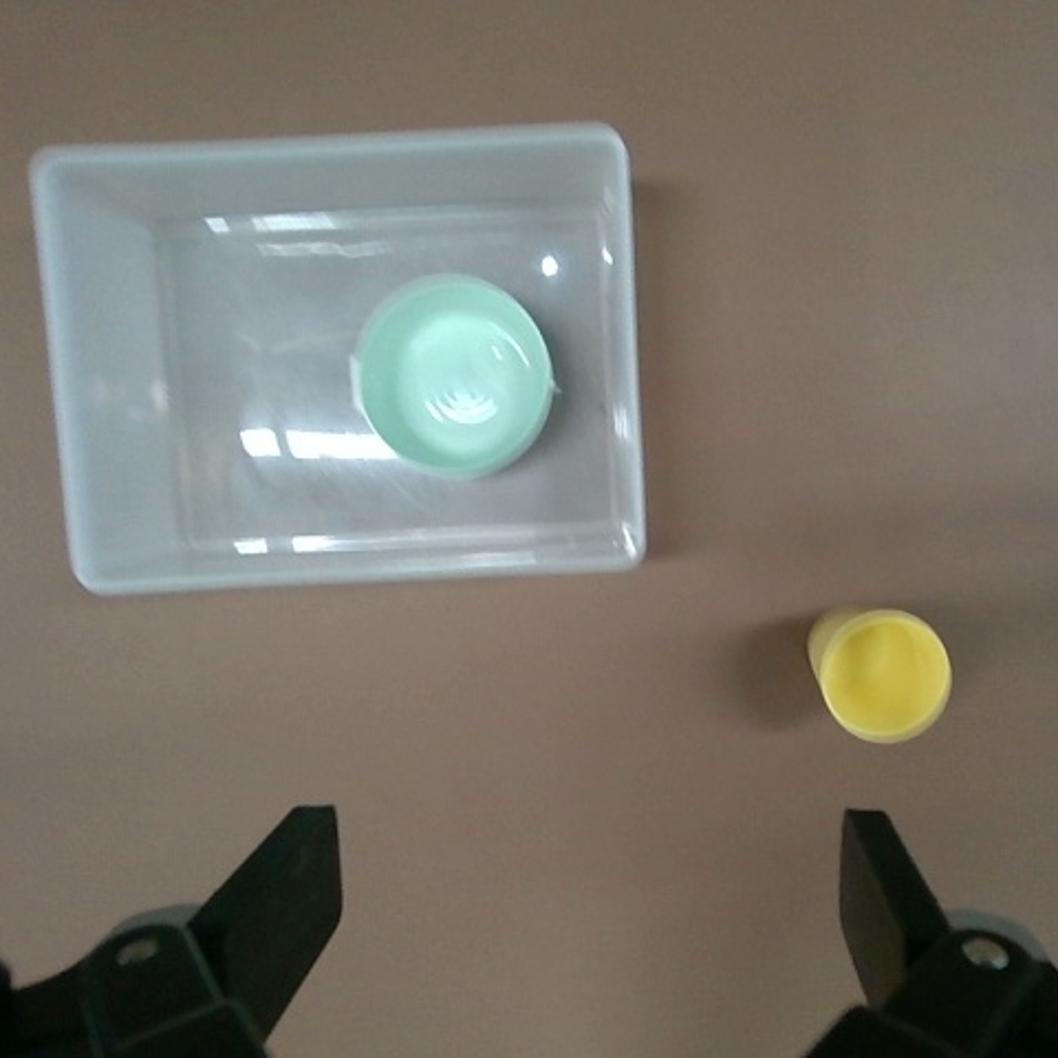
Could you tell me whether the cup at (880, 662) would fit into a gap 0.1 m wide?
yes

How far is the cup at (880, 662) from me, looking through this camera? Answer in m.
roughly 0.54 m

